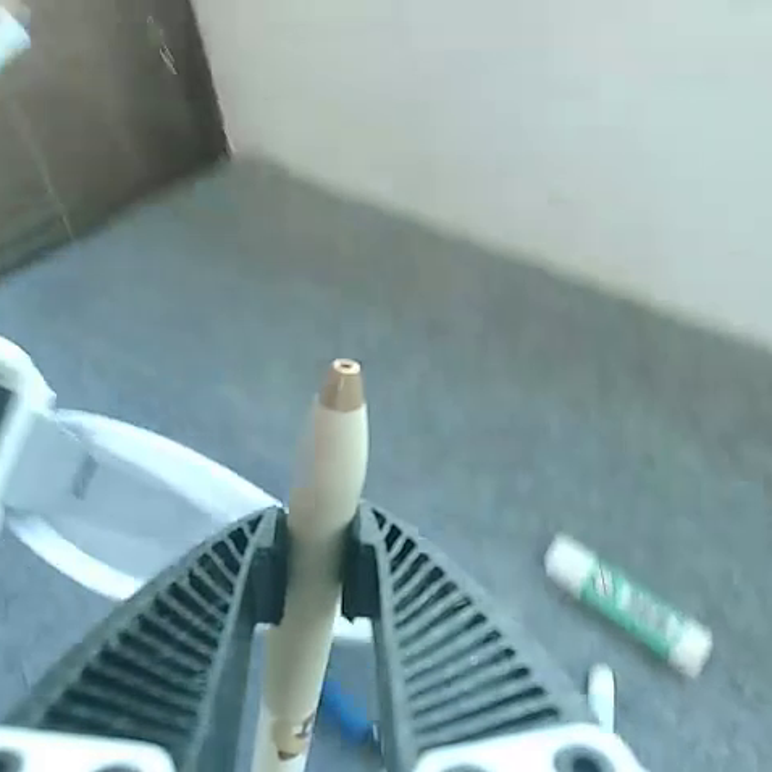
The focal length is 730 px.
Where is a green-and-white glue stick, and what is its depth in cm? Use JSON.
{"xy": [666, 630], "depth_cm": 33.9}
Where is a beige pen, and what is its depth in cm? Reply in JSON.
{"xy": [335, 448], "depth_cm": 11.7}
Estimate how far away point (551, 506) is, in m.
0.415
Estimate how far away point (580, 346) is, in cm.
51.3
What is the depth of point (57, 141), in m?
0.708
